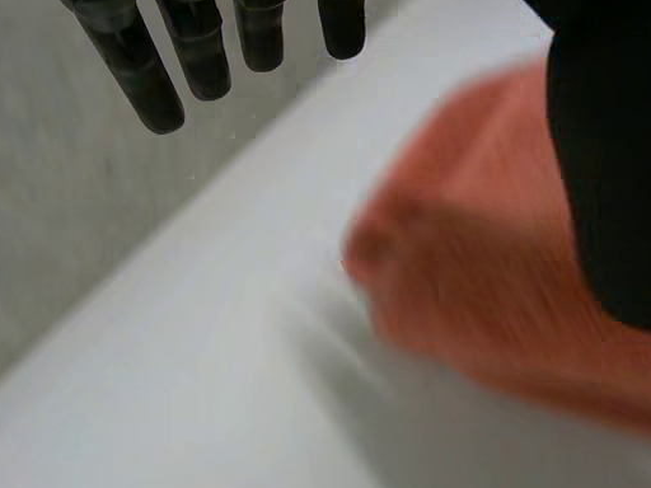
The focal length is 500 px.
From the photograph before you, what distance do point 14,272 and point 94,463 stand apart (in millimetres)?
353

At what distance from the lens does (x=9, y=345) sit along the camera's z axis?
62.7 centimetres

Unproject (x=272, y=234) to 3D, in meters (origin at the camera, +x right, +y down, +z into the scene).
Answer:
(-0.044, -0.008, 0.427)

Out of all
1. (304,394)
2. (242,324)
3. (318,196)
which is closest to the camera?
(304,394)

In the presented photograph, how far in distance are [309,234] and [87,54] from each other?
38.2 cm

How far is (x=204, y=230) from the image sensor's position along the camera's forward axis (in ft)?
1.792

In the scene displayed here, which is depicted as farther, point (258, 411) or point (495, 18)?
point (495, 18)

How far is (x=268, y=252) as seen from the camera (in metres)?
0.406

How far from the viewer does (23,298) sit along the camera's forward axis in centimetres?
61.9

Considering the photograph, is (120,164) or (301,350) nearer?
(301,350)

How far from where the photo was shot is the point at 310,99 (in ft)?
2.137

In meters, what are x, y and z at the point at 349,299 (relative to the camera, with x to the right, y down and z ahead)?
(0.014, 0.033, 0.297)

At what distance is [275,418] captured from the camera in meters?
0.263

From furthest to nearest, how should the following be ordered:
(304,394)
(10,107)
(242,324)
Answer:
(10,107)
(242,324)
(304,394)

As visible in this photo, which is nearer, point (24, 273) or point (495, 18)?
point (495, 18)

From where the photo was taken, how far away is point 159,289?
50.5cm

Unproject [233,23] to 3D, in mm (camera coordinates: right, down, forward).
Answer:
(-114, -276, 629)

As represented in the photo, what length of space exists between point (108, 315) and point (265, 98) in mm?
335

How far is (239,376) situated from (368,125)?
263 mm

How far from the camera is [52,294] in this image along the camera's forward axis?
2.072 ft

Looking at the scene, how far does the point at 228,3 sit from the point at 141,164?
0.742 feet

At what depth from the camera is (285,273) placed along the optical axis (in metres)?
0.365

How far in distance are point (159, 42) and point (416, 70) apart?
316mm
